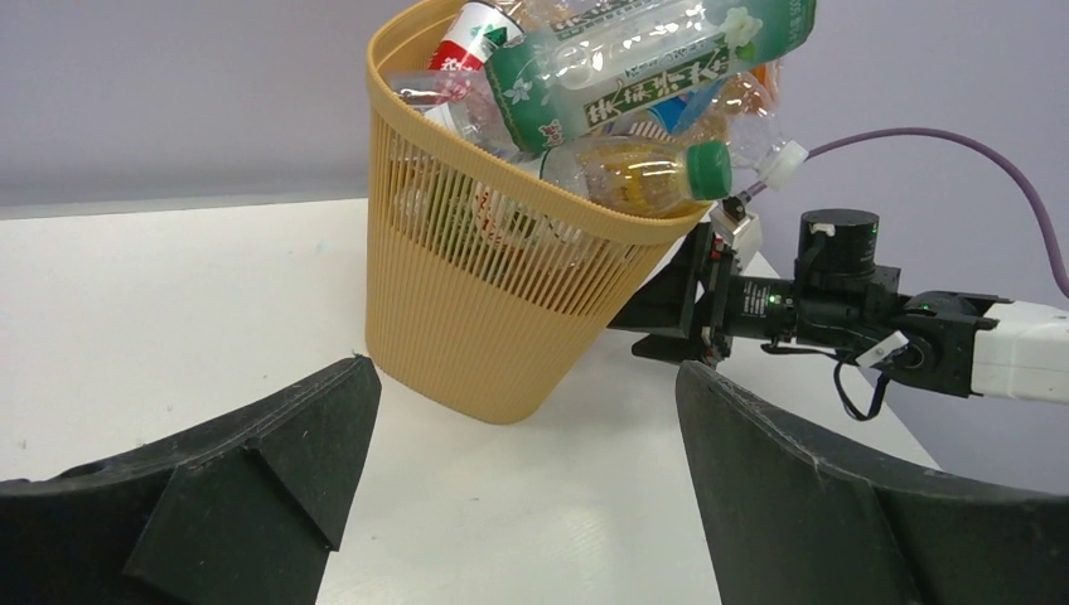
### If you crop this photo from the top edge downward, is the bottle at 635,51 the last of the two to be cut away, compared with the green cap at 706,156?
no

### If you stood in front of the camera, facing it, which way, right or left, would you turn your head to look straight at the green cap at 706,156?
left

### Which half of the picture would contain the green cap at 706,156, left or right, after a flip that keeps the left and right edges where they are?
right

